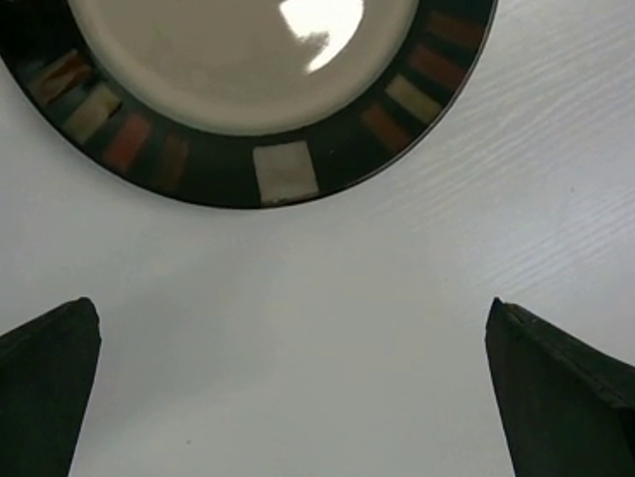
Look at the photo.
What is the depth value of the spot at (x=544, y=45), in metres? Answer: About 0.328 m from the camera.
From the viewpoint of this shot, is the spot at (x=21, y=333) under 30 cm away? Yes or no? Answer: Yes.
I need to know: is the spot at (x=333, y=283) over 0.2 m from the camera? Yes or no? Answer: Yes.
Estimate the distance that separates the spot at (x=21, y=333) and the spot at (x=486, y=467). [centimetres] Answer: About 31.0 cm apart.
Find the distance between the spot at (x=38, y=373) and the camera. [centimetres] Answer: It's about 11.9 cm away.
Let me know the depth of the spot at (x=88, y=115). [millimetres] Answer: 287 mm, roughly.
